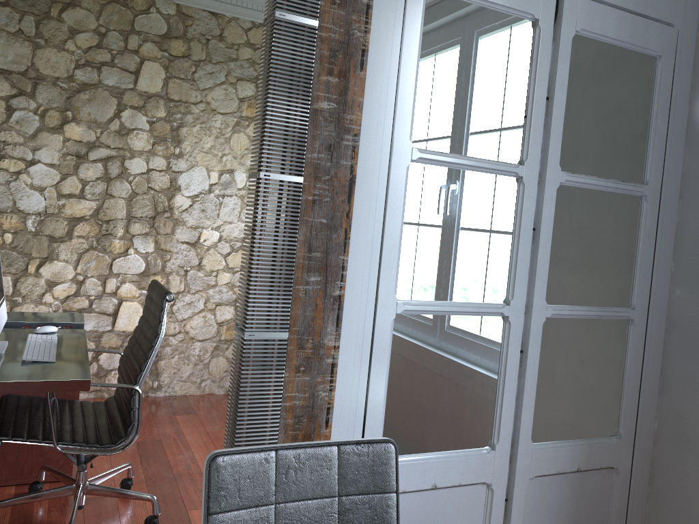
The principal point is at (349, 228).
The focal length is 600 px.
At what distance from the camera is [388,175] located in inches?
65.2

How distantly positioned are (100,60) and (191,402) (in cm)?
243

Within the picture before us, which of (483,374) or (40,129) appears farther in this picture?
(40,129)

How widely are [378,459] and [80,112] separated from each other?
11.5 feet

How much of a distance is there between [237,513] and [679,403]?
165 cm

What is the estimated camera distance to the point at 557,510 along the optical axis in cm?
202

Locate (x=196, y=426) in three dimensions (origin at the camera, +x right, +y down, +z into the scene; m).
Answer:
(-0.96, 1.25, 3.82)

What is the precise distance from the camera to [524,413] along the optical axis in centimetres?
191

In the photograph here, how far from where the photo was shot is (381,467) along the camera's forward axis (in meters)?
1.32

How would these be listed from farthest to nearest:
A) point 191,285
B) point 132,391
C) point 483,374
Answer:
point 191,285
point 132,391
point 483,374

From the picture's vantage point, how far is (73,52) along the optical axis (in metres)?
3.98

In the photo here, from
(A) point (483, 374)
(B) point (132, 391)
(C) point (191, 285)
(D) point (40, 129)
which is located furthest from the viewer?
(C) point (191, 285)

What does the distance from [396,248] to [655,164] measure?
105 cm

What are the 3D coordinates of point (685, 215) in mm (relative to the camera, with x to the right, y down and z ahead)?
(1187, -46, 2135)

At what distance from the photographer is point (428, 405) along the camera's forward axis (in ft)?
5.81

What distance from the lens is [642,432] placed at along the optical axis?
2.15 metres

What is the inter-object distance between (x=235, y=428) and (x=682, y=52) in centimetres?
193

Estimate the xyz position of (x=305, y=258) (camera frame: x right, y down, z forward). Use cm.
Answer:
(-11, 8, 156)

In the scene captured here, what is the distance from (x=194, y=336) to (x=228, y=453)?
3364 millimetres

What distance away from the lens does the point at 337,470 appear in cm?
129

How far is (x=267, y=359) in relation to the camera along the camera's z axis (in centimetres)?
152

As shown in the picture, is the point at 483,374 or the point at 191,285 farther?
the point at 191,285
